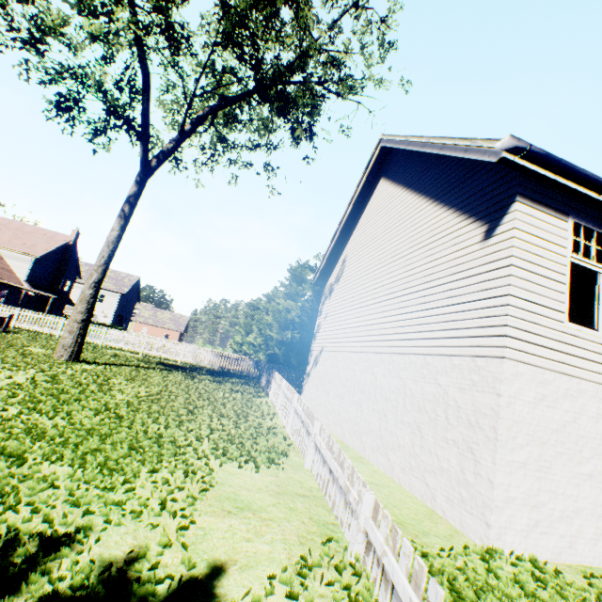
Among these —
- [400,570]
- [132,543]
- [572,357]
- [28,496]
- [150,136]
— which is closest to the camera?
[400,570]

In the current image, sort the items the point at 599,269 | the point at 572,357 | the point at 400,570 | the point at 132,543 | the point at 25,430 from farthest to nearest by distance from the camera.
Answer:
the point at 599,269, the point at 572,357, the point at 25,430, the point at 132,543, the point at 400,570

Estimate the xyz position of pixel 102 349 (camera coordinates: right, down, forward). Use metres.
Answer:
(-12.17, 2.98, 18.50)

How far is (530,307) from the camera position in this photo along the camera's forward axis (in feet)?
15.9

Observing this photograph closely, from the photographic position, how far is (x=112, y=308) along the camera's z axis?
5103 centimetres

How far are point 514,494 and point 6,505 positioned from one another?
608 cm

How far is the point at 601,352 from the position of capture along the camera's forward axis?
511 centimetres

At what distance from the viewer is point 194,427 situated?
6.66 metres

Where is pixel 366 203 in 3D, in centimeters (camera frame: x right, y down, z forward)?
(266, -396, 1223)

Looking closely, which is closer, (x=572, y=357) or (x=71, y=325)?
(x=572, y=357)

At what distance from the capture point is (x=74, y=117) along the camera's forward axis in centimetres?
1179

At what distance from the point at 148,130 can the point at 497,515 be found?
16464mm

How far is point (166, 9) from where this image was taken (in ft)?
43.9

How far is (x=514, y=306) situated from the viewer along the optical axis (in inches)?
188

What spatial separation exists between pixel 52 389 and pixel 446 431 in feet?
27.3

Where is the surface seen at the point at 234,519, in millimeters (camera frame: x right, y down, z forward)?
(-779, 2570, 3537)

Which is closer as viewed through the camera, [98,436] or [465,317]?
[98,436]

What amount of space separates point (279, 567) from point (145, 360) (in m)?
17.9

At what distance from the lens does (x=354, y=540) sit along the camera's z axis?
318 cm

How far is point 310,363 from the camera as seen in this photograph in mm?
13680

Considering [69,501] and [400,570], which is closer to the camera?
[400,570]

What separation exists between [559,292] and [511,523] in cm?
365

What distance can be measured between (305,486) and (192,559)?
2310mm
